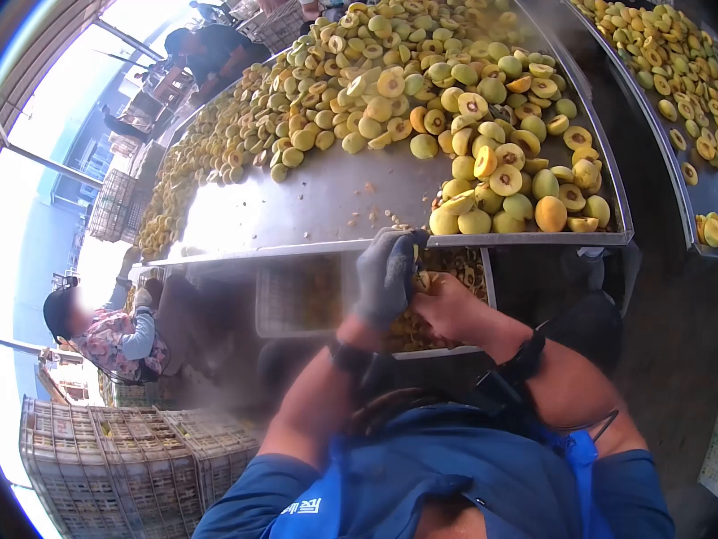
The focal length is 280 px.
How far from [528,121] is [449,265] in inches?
17.47

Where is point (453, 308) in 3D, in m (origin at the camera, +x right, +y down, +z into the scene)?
(0.114, 0.048, 0.320)

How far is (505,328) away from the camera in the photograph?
0.953ft

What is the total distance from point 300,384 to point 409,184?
1.441ft

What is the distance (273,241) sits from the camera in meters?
0.706

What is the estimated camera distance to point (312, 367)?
373 mm

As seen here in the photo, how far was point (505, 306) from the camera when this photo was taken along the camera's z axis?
25.99 inches

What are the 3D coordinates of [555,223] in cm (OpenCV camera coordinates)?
(32.1, -7.9, 36.6)

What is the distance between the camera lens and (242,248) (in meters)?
0.774

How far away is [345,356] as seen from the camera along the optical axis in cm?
35.9

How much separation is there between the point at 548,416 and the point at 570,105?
0.629m

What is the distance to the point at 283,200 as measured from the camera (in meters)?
0.719

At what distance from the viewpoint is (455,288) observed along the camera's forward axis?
33.2 centimetres

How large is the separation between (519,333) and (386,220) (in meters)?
0.355

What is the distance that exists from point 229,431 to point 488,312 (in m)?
0.930

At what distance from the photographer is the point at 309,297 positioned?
3.311ft

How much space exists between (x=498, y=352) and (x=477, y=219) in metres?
0.258

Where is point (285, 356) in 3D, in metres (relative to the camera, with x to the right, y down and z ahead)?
(-0.155, 0.182, 0.544)
